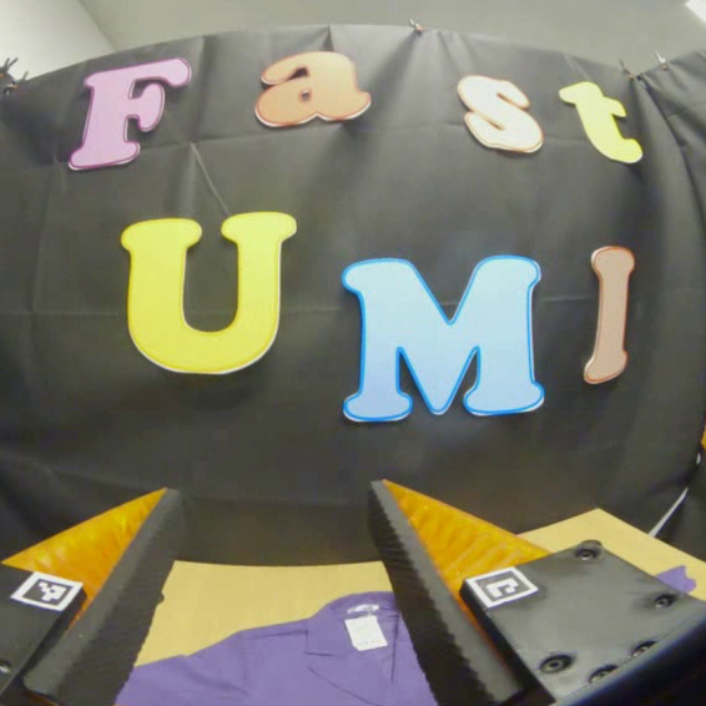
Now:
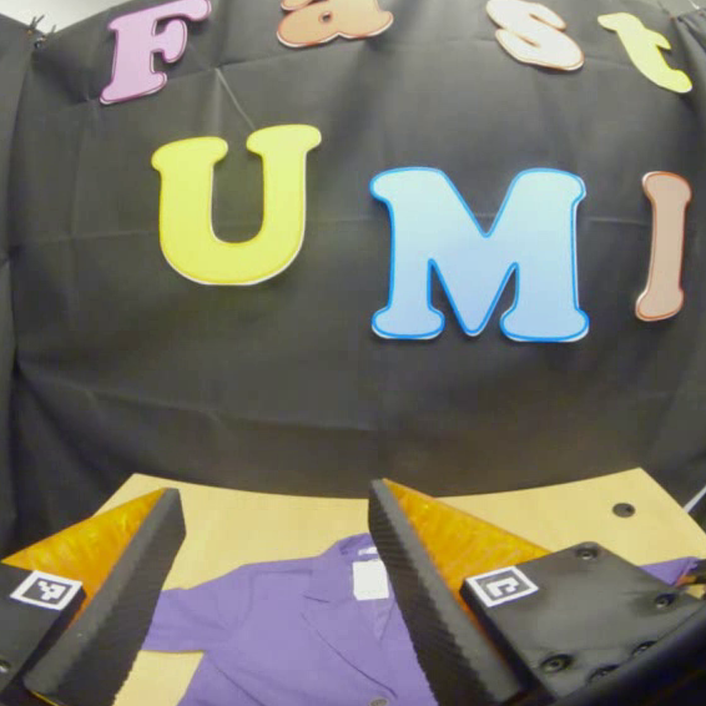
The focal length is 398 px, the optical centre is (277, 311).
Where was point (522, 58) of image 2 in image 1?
[487, 142]
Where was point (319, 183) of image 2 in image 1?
[293, 273]
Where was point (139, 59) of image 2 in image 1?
[112, 123]
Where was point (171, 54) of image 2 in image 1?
[146, 122]
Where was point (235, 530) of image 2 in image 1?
[220, 601]
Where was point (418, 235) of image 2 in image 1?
[387, 325]
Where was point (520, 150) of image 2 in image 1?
[482, 237]
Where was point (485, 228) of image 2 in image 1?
[449, 316]
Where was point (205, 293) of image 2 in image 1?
[175, 379]
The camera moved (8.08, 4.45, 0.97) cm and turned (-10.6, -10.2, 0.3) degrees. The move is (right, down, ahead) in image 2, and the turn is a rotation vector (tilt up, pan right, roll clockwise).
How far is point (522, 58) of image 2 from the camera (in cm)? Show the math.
Same point in image 1: (487, 142)
Lens distortion: too large to triangulate
Estimated depth ≈ 54.8 cm
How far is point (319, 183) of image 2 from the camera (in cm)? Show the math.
Same point in image 1: (293, 273)
Lens distortion: too large to triangulate
Estimated depth ≈ 69.4 cm
